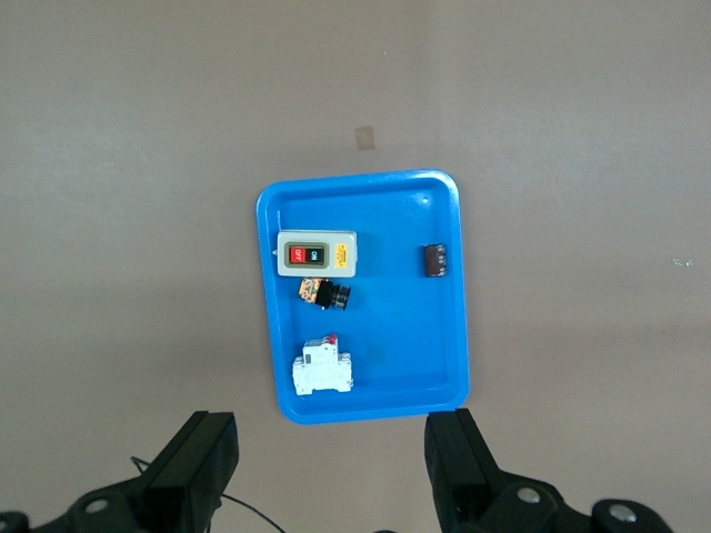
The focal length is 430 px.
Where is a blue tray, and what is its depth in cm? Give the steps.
Position in the image: (401, 328)
Endpoints: (354, 175), (377, 417)
Apparent span = √((377 − 354)² + (417 − 175)²) = 243 px
Physical span ≈ 32.8 cm
Depth = focal length × physical span ÷ apparent span = 430 × 32.8 ÷ 243 = 58.0 cm
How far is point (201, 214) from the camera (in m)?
0.585
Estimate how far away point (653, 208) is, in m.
0.588
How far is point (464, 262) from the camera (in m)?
0.597
